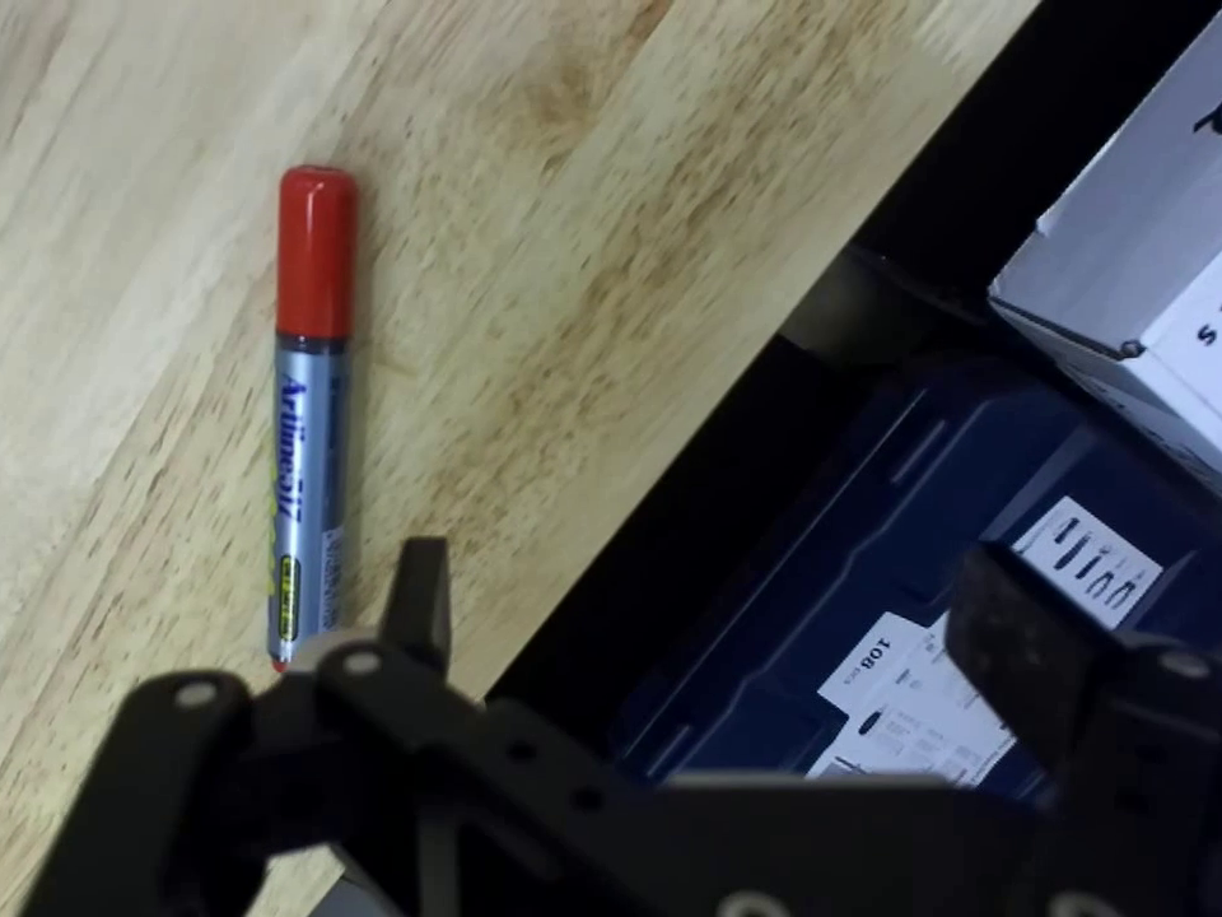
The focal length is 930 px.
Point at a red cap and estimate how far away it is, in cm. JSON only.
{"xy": [318, 189], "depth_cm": 20.1}
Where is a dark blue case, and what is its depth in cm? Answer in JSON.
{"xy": [969, 443], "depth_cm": 52.0}
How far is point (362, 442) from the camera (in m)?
0.242
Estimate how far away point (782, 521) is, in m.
0.588
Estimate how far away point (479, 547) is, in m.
0.258
